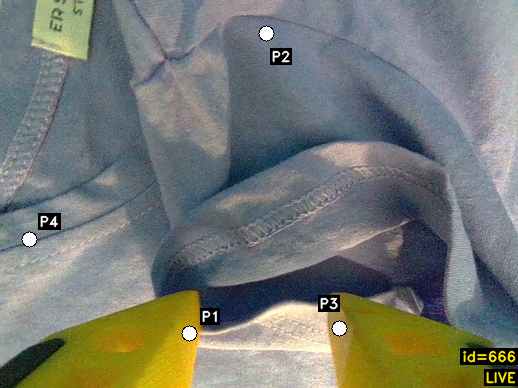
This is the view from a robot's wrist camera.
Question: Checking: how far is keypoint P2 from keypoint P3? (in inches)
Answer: 3.9in

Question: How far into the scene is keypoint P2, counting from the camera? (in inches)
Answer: 4.3in

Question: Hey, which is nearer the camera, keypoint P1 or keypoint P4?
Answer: Keypoint P1

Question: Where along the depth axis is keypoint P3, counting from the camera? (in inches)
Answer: 3.4in

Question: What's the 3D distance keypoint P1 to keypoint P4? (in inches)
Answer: 2.8in

